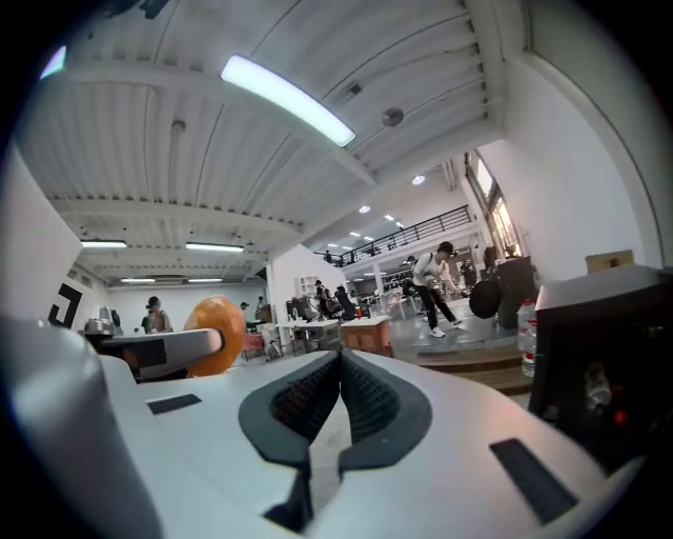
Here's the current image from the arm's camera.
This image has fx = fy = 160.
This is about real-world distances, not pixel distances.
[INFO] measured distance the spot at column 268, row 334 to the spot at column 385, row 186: 14 ft
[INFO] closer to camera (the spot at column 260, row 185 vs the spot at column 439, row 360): the spot at column 439, row 360
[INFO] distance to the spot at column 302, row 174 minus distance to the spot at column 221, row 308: 6 ft
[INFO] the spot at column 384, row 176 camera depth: 7 ft
